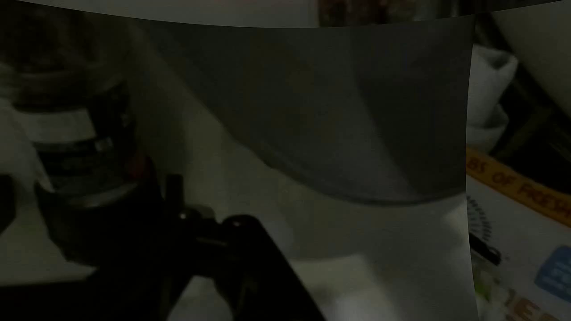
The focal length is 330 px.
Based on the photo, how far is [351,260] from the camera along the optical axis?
210 millimetres

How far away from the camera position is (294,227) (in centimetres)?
18.8

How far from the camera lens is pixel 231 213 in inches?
6.96

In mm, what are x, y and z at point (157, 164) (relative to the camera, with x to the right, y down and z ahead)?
(-61, 1, 155)

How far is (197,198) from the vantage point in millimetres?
168

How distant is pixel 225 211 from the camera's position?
0.576 ft

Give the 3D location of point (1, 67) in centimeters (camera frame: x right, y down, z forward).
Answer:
(-9.8, -3.2, 11.2)

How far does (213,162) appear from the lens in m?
0.158

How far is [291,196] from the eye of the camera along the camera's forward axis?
175 millimetres

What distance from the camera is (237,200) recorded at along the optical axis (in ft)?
0.566

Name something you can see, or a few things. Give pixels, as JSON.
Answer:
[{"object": "jar", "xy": [71, 147]}]
